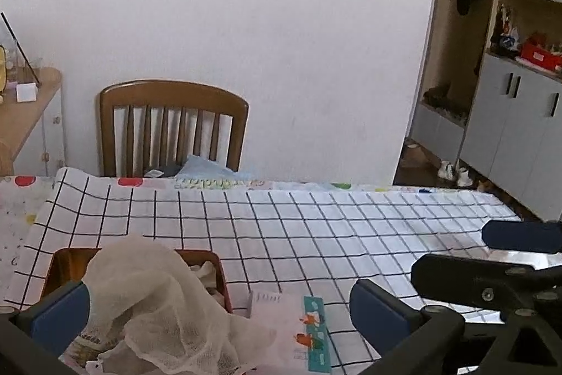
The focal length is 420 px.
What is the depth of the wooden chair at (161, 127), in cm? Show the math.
True size ~ 45.5 cm
Opposite edges: (98, 129), (246, 125)
Size in the image = sqrt((246 - 98)**2 + (129 - 125)**2) = 148 px
Distance = focal length * true size / size in the image = 420 * 45.5 / 148 = 129.1 cm
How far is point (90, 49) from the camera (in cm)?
118.6
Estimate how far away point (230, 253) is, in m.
0.55
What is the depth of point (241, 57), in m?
1.29
